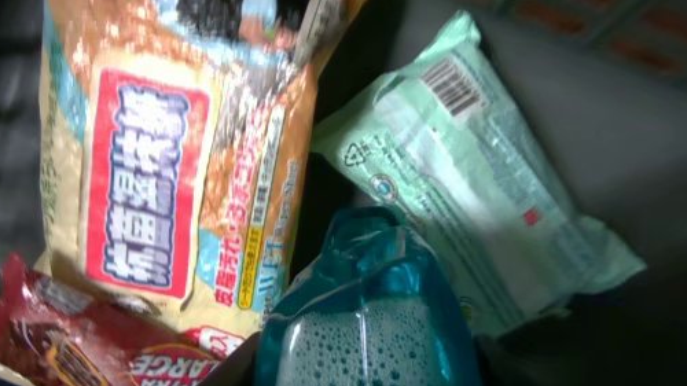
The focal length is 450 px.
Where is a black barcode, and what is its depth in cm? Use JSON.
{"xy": [454, 89], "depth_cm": 17.4}
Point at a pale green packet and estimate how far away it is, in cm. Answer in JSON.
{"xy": [430, 142], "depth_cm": 17.2}
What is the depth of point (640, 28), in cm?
15.0
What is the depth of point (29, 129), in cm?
21.4
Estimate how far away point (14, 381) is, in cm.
19.0
